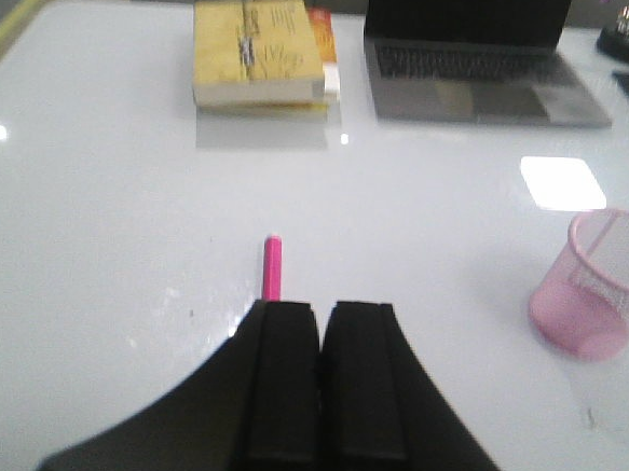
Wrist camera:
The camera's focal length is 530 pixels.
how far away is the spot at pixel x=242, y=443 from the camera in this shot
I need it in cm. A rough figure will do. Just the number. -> 7
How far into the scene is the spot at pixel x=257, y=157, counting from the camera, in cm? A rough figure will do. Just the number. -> 57
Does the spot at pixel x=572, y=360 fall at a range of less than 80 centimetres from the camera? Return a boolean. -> true
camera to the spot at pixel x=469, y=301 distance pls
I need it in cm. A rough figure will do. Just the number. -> 46
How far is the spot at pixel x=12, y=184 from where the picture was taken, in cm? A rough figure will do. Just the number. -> 52
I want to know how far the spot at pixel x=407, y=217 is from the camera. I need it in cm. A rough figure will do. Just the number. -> 53
